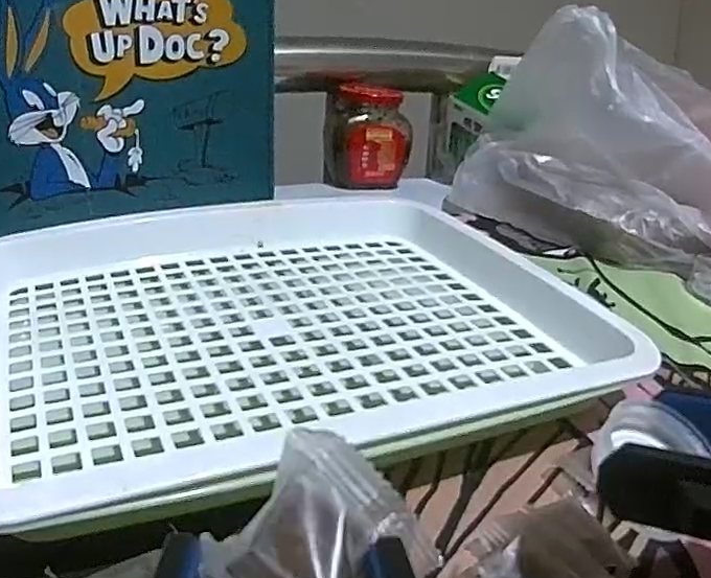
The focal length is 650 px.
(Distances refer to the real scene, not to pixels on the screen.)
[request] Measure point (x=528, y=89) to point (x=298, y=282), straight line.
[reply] ~293 millimeters
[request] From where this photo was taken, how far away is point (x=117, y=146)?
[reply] ~476 millimeters
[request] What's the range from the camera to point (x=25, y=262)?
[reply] ~355 millimeters
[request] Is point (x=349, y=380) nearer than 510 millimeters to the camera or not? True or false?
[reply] true
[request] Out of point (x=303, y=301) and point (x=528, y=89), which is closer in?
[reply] point (x=303, y=301)
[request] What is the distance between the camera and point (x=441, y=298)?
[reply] ~370 millimeters
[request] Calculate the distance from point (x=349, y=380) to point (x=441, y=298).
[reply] ~111 millimeters
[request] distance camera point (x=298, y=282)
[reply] ~373 millimeters
